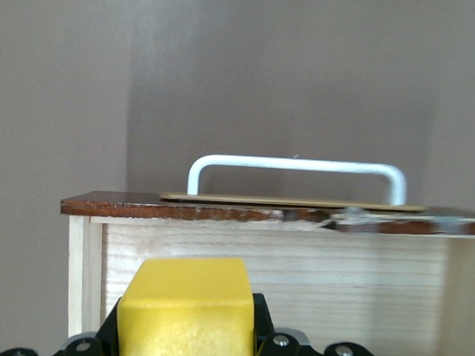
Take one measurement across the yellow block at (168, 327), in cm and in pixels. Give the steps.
Physical size ≈ 4.8 cm
Endpoints: (118, 327), (252, 327)
Apparent size = 252 - 118 = 134 px
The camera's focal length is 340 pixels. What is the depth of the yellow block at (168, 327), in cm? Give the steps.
Distance from the camera = focal length × physical size / apparent size = 340 × 4.8 / 134 = 12.2 cm
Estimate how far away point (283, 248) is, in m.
0.285
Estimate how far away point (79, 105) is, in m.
0.359
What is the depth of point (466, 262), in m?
0.274
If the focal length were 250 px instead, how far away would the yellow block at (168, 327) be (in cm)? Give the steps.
Distance from the camera = focal length × physical size / apparent size = 250 × 4.8 / 134 = 9.0 cm
